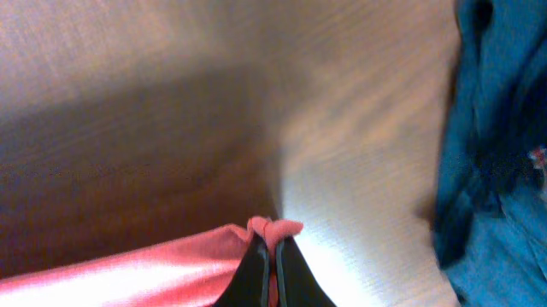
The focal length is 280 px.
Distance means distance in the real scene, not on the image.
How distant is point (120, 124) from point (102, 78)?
3.5 cm

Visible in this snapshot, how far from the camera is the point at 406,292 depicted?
0.240m

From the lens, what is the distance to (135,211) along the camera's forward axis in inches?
8.61

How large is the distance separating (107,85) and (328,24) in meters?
0.168

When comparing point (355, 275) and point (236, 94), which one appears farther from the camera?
point (355, 275)

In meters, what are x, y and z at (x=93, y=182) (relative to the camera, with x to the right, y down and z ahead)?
(-0.137, 0.023, 0.213)

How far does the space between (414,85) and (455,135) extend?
1.94 inches

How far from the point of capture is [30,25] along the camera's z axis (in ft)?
0.633

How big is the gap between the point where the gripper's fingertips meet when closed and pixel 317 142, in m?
0.132

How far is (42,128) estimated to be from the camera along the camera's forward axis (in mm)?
205

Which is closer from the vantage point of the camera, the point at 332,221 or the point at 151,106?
the point at 151,106

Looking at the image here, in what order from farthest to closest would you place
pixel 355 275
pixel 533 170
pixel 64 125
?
1. pixel 355 275
2. pixel 64 125
3. pixel 533 170

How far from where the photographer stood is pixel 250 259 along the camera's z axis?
0.238ft

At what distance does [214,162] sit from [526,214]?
20.9 cm

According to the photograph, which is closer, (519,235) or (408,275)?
(519,235)

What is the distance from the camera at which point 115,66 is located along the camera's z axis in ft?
0.655

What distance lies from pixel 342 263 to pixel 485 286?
0.323 ft

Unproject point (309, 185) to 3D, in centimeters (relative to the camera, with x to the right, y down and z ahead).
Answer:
(3.1, 2.6, 22.0)

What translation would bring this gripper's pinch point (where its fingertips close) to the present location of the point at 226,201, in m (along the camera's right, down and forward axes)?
(-0.035, 0.004, 0.125)

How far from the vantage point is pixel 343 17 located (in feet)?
0.654

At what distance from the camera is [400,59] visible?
206mm

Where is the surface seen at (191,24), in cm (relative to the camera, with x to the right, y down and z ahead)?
(-5.6, -9.1, 19.7)

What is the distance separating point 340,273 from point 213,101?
176 millimetres

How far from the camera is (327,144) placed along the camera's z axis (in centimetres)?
21.5

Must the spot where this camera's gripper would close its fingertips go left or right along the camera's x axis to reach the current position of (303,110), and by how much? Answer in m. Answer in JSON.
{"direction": "right", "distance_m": 0.025}

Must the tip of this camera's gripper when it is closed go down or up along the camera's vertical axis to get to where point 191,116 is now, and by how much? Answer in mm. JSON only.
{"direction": "up", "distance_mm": 62}

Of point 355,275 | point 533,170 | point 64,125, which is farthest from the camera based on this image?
point 355,275
